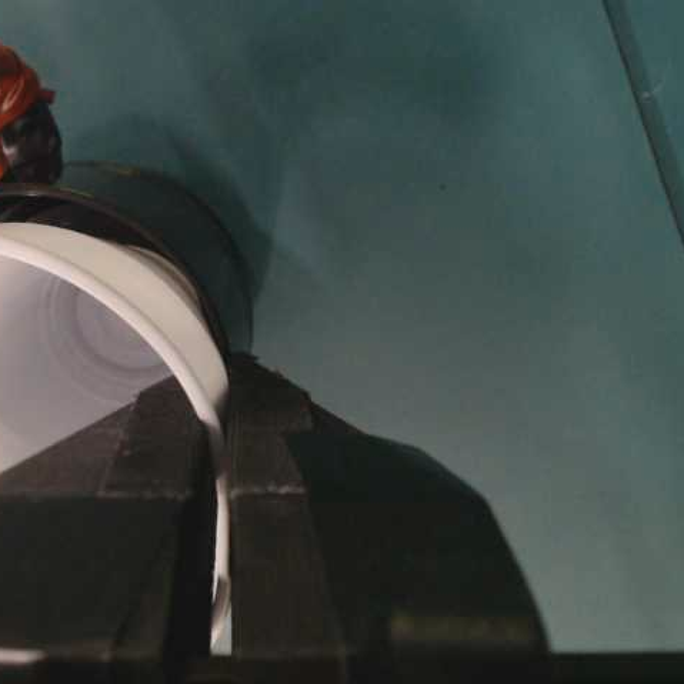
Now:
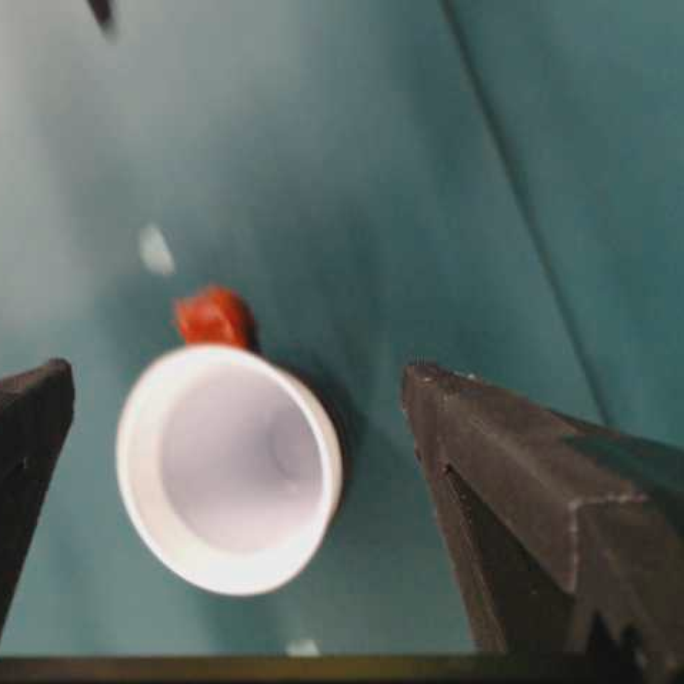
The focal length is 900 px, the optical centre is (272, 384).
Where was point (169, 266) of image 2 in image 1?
out of view
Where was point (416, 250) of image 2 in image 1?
out of view
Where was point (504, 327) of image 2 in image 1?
[509, 52]
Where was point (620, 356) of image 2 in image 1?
out of view
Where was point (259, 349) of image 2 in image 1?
[66, 122]
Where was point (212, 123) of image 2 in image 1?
out of view
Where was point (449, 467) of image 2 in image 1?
on the gripper
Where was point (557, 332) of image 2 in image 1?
[606, 55]
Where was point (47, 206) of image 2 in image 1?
out of view
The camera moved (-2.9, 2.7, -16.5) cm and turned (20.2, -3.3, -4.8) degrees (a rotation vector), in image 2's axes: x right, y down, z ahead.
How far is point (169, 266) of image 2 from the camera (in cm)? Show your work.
Same point in image 1: out of view, so can't triangulate
Depth by eye ~ 39.5 cm
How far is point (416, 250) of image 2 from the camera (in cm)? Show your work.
Same point in image 1: out of view, so can't triangulate
Depth by eye ~ 38.0 cm
